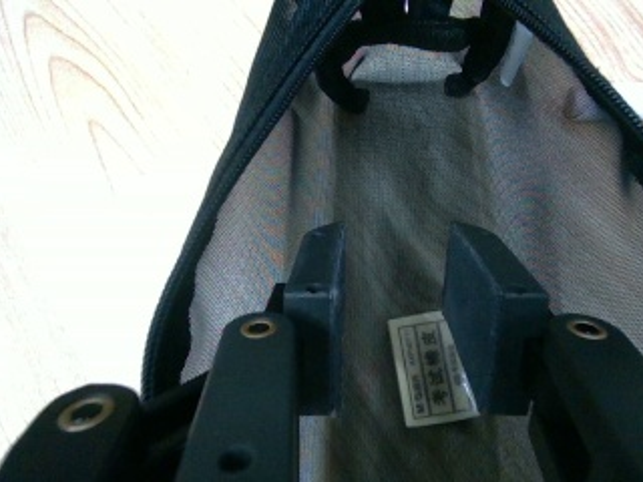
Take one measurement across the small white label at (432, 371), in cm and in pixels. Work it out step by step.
Physical span ≈ 3.5 cm
Opposite edges: (422, 314), (442, 422)
Span in pixels = √((442 − 422)² + (422 − 314)²) = 110 px
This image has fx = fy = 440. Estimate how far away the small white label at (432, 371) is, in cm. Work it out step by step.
Depth = focal length × physical span ÷ span in pixels = 440 × 3.5 ÷ 110 = 14.0 cm
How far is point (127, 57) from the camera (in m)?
0.184
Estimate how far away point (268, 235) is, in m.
0.158
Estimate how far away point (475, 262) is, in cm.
8.6
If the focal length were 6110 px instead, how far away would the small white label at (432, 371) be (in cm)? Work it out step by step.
Depth = focal length × physical span ÷ span in pixels = 6110 × 3.5 ÷ 110 = 194.4 cm
